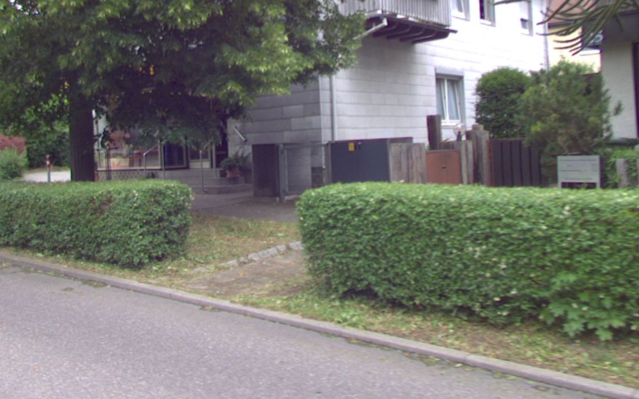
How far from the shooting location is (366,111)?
16022 millimetres

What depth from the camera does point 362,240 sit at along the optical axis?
9475 millimetres

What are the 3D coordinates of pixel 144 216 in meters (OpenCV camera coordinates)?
(-1.91, 0.18, 7.11)

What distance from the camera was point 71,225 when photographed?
7.81 metres

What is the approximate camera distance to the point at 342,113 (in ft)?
50.0

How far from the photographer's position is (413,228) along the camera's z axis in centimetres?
526

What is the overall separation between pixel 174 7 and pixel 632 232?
17.8 feet

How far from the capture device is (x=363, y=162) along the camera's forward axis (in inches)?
491

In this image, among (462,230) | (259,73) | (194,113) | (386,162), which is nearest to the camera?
(462,230)

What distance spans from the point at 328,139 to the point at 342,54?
3.32 meters

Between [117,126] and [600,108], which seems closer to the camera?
[117,126]

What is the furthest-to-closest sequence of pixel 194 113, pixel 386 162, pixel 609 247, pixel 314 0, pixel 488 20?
pixel 488 20 → pixel 386 162 → pixel 314 0 → pixel 194 113 → pixel 609 247

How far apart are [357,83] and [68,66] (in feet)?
27.0

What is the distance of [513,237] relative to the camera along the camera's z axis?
4851 millimetres

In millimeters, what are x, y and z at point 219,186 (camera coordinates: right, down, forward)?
(-2394, -290, 15610)

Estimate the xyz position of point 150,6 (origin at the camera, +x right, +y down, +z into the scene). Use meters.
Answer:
(-2.03, -2.25, 7.62)

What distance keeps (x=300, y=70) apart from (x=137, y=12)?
267cm

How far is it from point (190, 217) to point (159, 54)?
238cm

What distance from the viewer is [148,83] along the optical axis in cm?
993

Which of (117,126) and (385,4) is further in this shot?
(385,4)

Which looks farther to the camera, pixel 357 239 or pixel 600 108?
pixel 600 108

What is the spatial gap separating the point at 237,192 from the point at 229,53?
7.49 meters

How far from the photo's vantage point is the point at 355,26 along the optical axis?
11.8m
